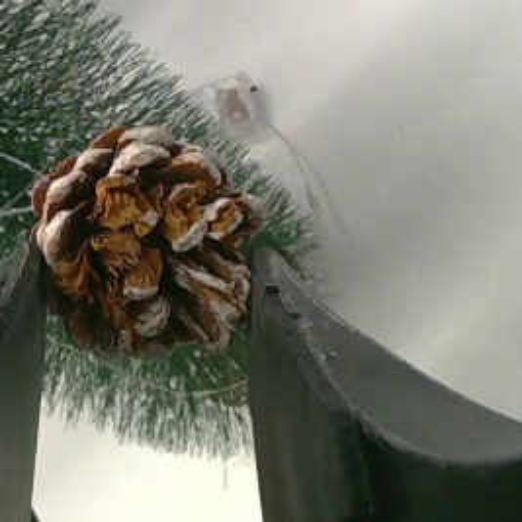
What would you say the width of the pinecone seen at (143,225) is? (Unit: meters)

Maybe 0.03 meters.

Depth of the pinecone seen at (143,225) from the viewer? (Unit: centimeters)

Around 13 centimeters.

